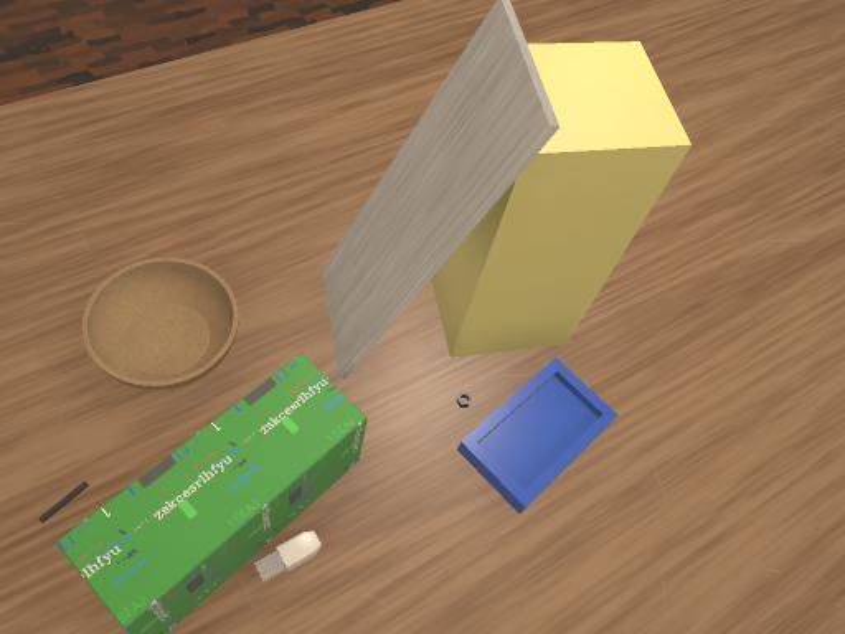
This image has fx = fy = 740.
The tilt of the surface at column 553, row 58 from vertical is 90 degrees.
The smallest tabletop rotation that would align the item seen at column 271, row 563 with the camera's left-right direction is 32 degrees.
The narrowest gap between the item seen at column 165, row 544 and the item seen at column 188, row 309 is 4.7 cm.
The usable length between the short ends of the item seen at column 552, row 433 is 8.5 cm.
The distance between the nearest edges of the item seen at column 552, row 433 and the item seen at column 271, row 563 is 11.3 cm.
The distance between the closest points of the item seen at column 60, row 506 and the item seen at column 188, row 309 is 6.4 cm.
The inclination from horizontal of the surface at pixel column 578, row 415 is 1 degree.
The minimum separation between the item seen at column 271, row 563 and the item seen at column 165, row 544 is 0.5 cm.
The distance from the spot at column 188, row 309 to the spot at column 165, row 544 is 19.6 cm.
